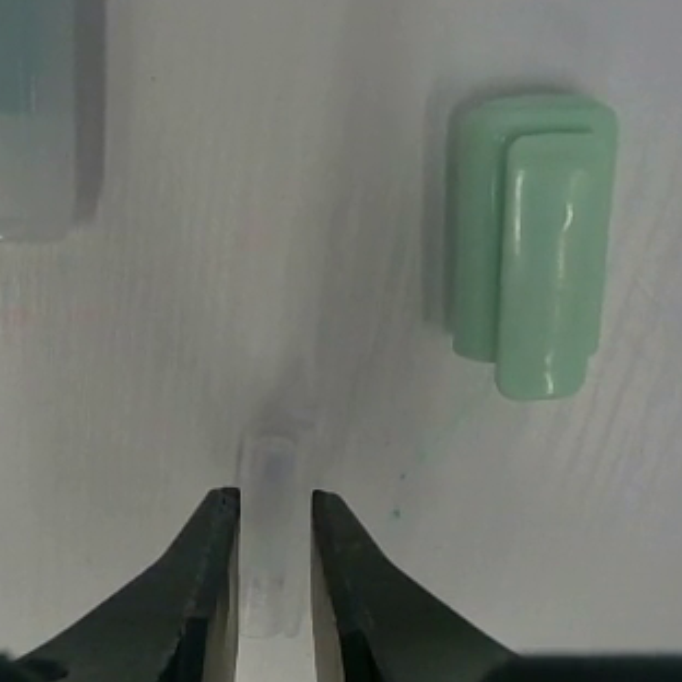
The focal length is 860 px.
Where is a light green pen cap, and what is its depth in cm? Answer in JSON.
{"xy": [530, 156], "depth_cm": 12.2}
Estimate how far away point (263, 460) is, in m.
0.156
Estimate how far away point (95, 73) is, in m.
0.129
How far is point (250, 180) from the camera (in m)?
0.137
